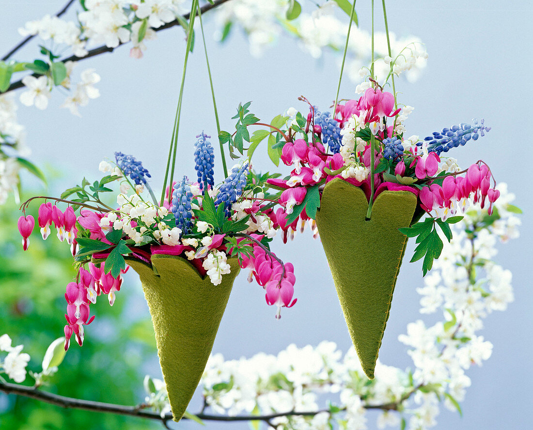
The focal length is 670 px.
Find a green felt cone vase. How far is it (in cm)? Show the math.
Location: (364, 258)
Edge pixels: (357, 187), (370, 377)
Apparent size = √((370 - 357)² + (377 - 187)²) = 190 px
Real size ≈ 16.7 cm
Distance from the camera = focal length · real size / apparent size = 670 · 16.7 / 190 = 58.9 cm
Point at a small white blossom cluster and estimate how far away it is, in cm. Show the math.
Location: (46, 86)
Edge pixels: (20, 94), (95, 86)
Apparent size = √((95 - 20)² + (94 - 86)²) = 75 px
Real size ≈ 8.7 cm
Distance from the camera = focal length · real size / apparent size = 670 · 8.7 / 75 = 77.7 cm
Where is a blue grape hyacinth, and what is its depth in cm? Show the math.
Location: (454, 136)
Edge pixels: (417, 145), (489, 127)
Apparent size = √((489 - 417)² + (145 - 127)²) = 74 px
Real size ≈ 6.2 cm
Distance from the camera = focal length · real size / apparent size = 670 · 6.2 / 74 = 56.1 cm
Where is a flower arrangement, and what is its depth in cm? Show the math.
Location: (163, 230)
Edge pixels: (22, 237), (278, 223)
Apparent size = √((278 - 22)² + (237 - 223)²) = 256 px
Real size ≈ 22.1 cm
Distance from the camera = focal length · real size / apparent size = 670 · 22.1 / 256 = 57.8 cm
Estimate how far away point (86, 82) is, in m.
0.787
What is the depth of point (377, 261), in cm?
58.1
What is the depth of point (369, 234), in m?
0.575
